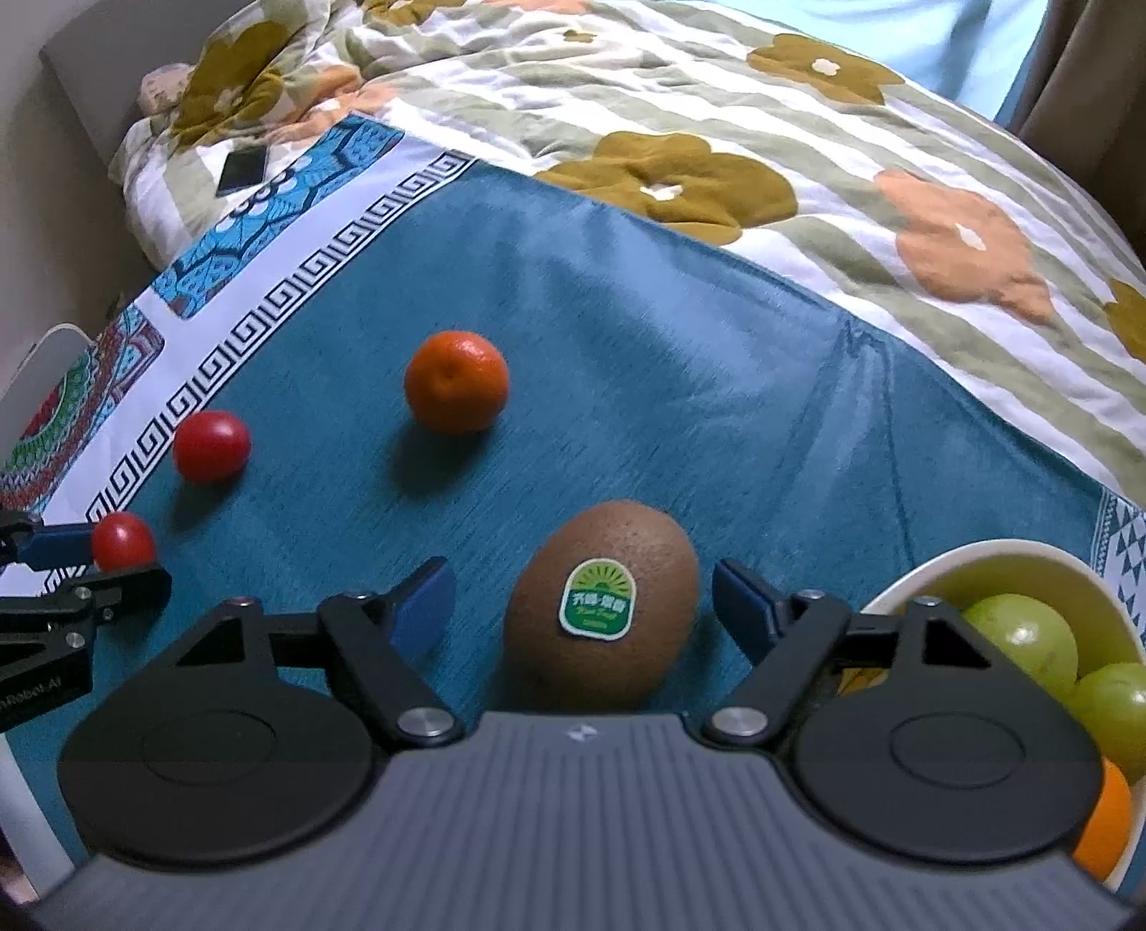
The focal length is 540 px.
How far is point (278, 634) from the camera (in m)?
0.08
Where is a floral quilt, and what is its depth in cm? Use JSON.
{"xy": [788, 108], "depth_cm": 64.2}
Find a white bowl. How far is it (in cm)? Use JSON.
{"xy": [1003, 566], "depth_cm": 13.0}
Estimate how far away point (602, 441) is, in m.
0.19
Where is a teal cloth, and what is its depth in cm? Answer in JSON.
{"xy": [645, 359], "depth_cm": 20.8}
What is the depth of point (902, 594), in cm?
12.7
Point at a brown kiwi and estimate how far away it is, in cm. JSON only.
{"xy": [602, 602], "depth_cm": 12.9}
